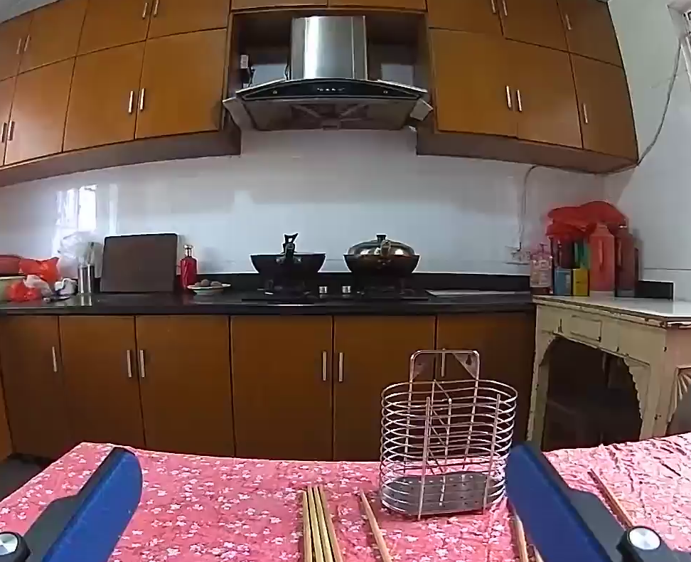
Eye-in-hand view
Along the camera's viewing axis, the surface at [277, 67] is 80.2 in out.
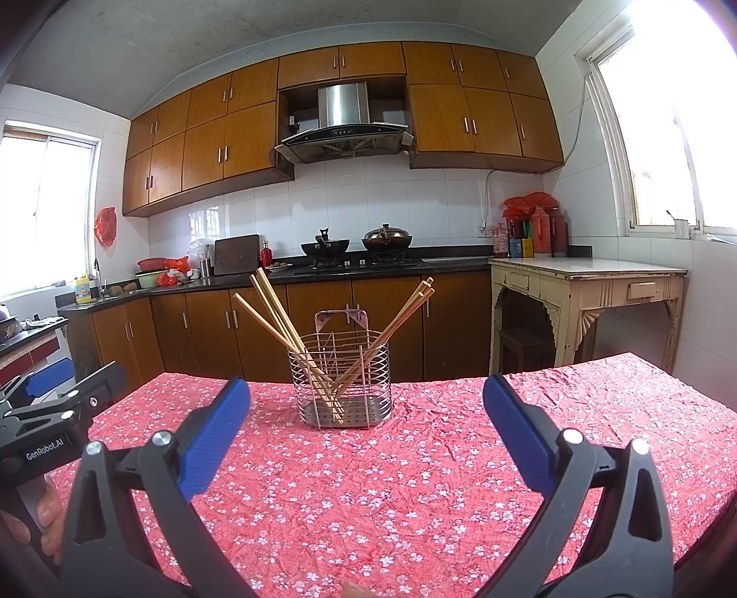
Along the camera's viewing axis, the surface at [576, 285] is 25.9 in out.
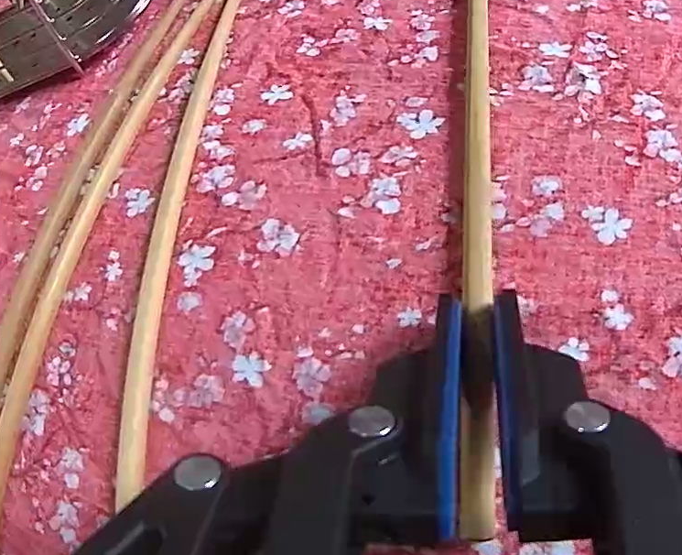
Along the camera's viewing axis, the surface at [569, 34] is 6.3 in out.
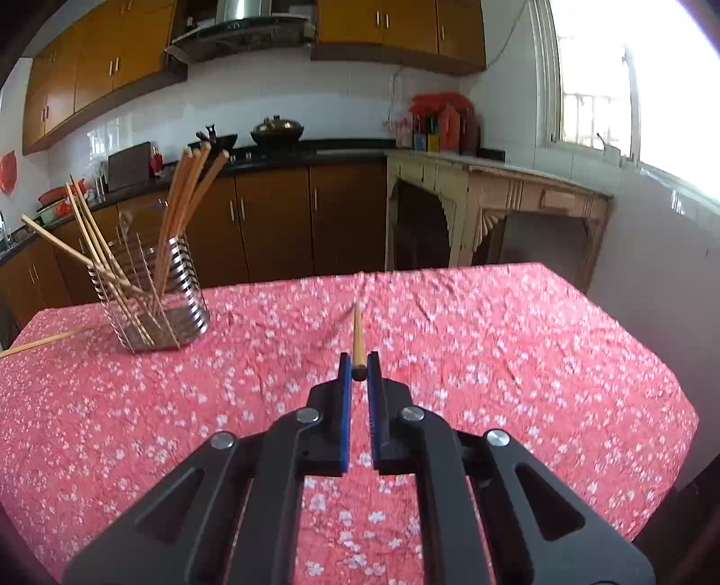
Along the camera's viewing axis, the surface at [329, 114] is 60.7 in out.
